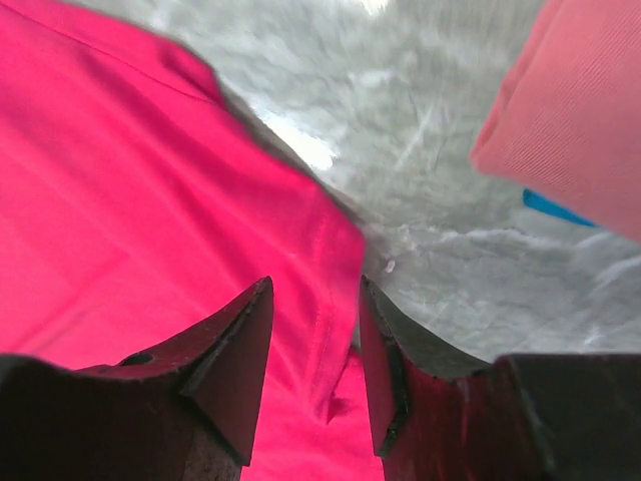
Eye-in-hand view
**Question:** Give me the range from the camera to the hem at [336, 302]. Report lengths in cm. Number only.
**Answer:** 19.6

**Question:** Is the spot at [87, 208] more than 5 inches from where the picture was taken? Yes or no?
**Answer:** yes

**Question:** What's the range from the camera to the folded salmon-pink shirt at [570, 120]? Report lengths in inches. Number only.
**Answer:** 3.5

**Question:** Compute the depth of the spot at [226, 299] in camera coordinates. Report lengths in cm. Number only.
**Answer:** 22.0

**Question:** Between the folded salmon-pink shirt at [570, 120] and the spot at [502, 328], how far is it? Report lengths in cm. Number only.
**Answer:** 11.7

